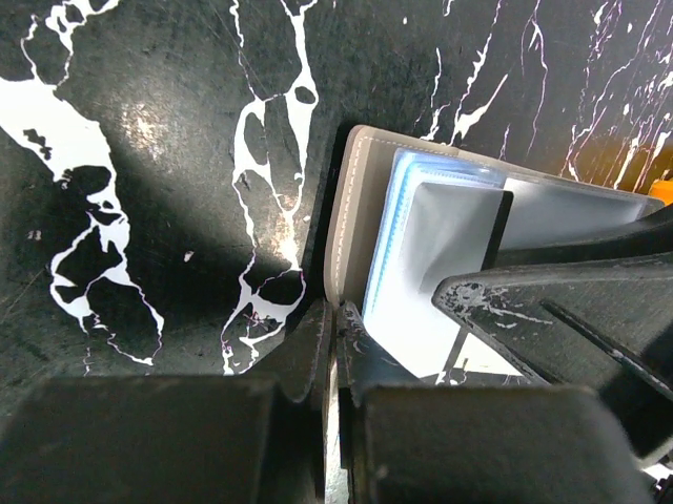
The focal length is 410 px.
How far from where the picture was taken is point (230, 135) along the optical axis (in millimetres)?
110

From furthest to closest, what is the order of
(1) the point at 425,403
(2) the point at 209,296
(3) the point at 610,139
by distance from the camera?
(3) the point at 610,139 > (2) the point at 209,296 > (1) the point at 425,403

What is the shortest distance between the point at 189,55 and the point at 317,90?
0.123ft

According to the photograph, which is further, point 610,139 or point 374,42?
point 610,139

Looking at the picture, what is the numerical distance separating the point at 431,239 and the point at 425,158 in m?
0.03

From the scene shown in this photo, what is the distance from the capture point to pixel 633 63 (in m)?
0.23

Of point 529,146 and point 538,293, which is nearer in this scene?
point 538,293

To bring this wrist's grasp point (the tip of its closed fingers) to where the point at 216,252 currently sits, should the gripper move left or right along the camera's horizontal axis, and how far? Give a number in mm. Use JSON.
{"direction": "left", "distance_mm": 34}

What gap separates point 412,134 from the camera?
0.15 m

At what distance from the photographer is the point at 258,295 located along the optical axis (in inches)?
5.26

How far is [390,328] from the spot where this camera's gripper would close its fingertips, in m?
0.03

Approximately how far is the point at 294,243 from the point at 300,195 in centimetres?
1.6

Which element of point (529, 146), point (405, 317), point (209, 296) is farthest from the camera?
point (529, 146)

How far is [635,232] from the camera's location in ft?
0.51

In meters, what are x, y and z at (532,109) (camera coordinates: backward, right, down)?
(-0.188, 0.090, -0.068)

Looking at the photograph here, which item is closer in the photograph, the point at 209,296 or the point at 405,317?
the point at 209,296

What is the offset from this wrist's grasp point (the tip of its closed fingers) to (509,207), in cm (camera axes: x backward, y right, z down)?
(-2.5, 7.5, -4.0)

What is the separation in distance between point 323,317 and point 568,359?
0.278ft

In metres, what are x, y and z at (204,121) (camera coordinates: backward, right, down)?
(-0.105, -0.034, -0.035)

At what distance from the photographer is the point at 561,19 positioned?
17.7 centimetres

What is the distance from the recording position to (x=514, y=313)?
13.9cm

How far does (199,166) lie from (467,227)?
106 mm

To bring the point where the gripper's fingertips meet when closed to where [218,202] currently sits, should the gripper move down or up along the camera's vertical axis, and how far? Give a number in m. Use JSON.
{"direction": "up", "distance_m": 0.034}

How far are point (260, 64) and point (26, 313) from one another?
84mm

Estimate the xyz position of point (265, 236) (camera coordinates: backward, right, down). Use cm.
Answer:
(-12.8, -2.3, -0.6)

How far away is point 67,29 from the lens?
0.08 meters

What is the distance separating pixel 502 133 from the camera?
18.1cm
